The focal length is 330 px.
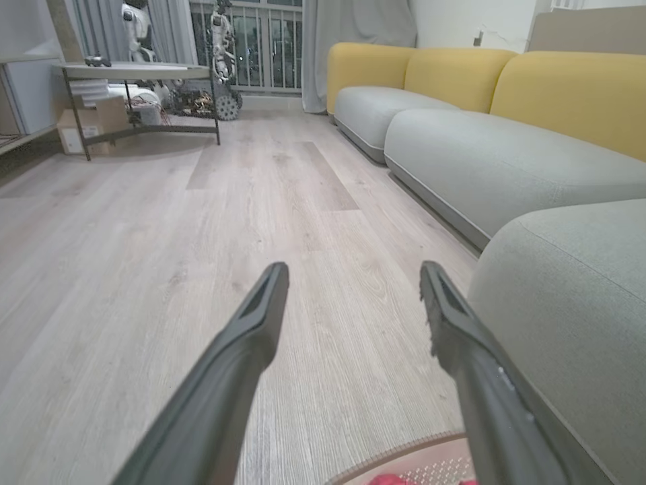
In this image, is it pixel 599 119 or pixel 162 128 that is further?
pixel 162 128

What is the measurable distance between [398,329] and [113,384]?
0.60m

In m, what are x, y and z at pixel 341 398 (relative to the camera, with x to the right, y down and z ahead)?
(0.036, 0.300, 0.642)

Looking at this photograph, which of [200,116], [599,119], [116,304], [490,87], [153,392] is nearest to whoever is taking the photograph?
[153,392]

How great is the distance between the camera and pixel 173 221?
1.27 metres

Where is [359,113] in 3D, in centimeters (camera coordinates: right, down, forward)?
(22.9, -82.0, 205.4)

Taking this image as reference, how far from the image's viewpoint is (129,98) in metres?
2.31

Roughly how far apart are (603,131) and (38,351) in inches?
71.57

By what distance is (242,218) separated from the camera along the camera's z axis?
1297 millimetres

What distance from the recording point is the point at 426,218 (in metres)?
1.31

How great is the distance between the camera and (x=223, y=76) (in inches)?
109.55

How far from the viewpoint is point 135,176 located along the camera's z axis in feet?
5.42

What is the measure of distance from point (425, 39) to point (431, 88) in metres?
0.96

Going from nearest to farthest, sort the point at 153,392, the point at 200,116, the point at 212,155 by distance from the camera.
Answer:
1. the point at 153,392
2. the point at 212,155
3. the point at 200,116

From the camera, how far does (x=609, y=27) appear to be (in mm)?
1257

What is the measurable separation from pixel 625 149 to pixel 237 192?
5.019ft

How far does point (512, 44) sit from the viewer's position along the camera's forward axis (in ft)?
6.03

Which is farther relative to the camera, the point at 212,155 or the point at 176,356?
the point at 212,155

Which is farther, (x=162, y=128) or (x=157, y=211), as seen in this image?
(x=162, y=128)

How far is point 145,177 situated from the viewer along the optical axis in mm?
1641

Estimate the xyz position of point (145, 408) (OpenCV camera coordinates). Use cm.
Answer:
(-32.2, 30.1, 63.6)

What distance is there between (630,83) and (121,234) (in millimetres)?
1839

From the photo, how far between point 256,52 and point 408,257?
3150mm
